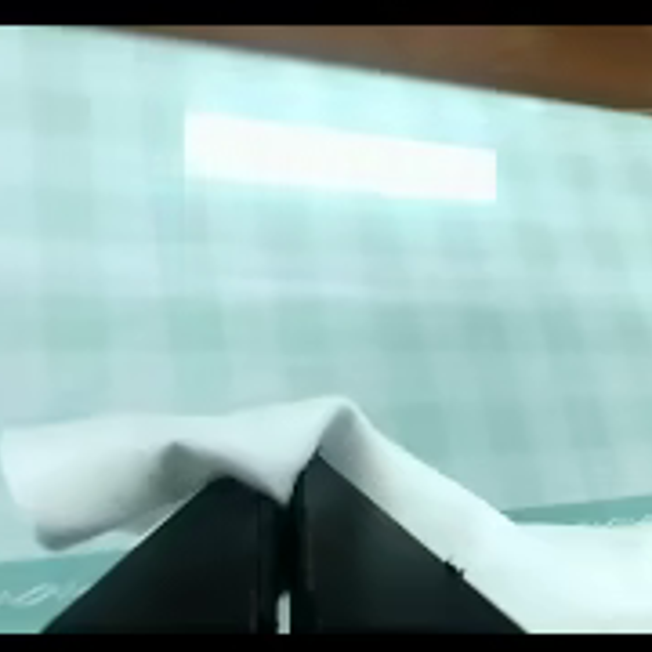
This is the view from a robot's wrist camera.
**Question:** Estimate depth: pixel [226, 182]. No need to be exact.
**Answer:** 61 cm

**Question:** Could you check if pixel [5, 584] is closer to the camera than 30 cm? Answer yes or no.
**Answer:** no

**Question:** how far is pixel [523, 519] from pixel [519, 407] in real life
No need to be exact.
**Answer:** 8 cm

**Question:** How far away does pixel [248, 287] sit from the point where this was shot? No need to be exact.
**Answer:** 58 cm

